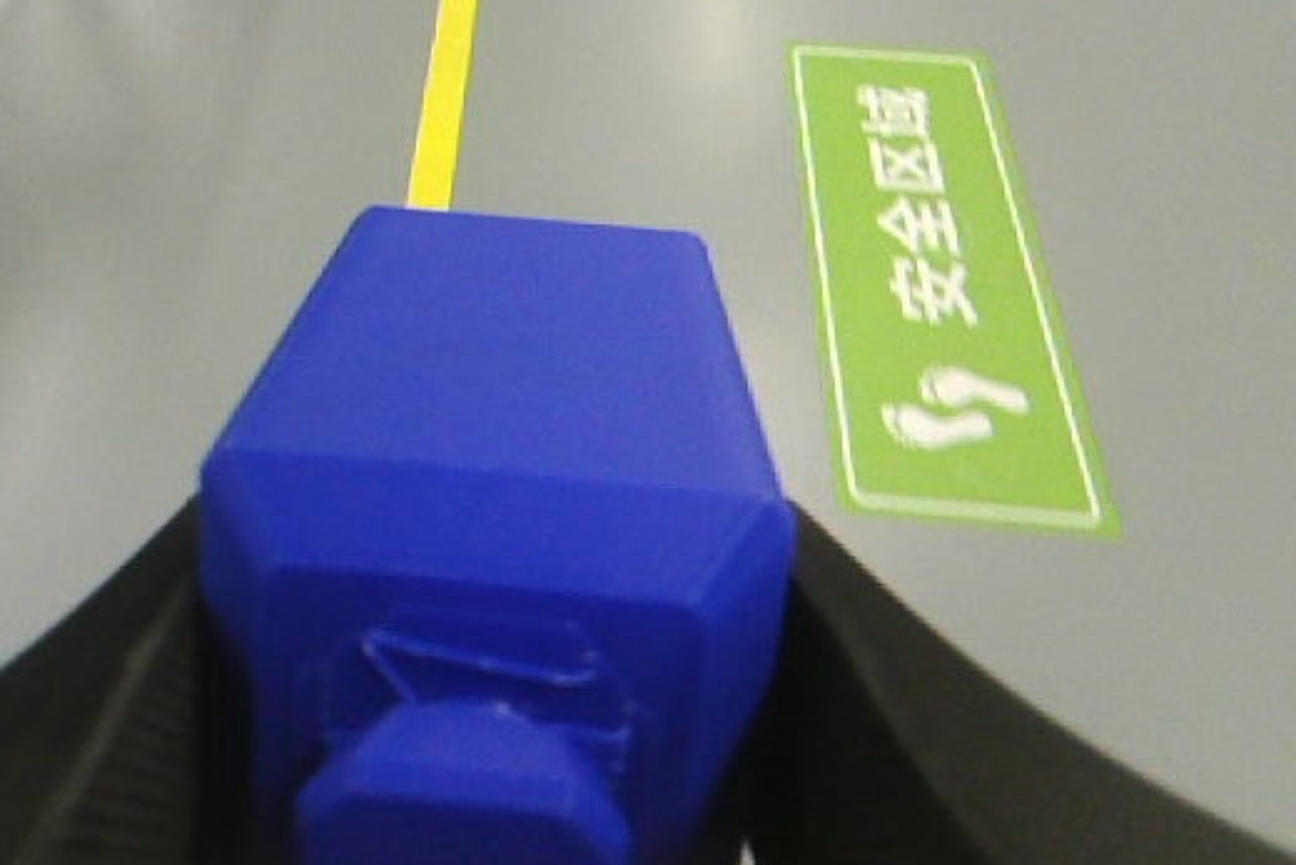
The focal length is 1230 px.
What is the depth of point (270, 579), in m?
0.092
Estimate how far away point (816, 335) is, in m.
1.485
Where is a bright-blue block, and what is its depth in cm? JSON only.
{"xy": [494, 509], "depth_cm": 9.9}
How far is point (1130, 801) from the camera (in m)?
0.076
